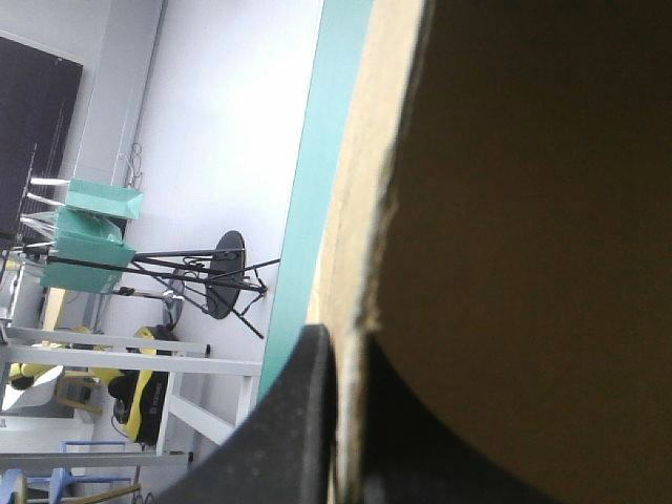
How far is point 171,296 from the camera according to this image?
436.4cm

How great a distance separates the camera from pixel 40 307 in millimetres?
3797

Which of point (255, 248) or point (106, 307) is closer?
point (255, 248)

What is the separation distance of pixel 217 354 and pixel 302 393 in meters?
3.667

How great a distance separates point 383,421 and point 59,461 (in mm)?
4602

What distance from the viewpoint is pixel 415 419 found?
78 millimetres

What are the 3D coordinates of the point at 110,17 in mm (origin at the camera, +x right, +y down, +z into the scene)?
(-2320, -2196, 5505)

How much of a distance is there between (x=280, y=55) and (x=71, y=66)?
286.6 centimetres

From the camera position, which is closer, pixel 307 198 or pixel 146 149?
pixel 307 198

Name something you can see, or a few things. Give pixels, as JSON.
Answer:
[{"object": "box", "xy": [525, 211]}, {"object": "table", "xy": [334, 158]}]

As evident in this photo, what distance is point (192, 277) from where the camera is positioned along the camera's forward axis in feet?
11.324

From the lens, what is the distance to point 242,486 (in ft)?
0.201

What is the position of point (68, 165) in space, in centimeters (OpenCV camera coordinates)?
(-263.2, -60.9, 524.1)

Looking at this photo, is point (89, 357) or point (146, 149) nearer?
point (89, 357)

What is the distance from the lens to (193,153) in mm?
4616

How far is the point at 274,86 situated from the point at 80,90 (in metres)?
2.844

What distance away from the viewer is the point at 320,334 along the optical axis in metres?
0.109

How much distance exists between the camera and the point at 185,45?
204.58 inches
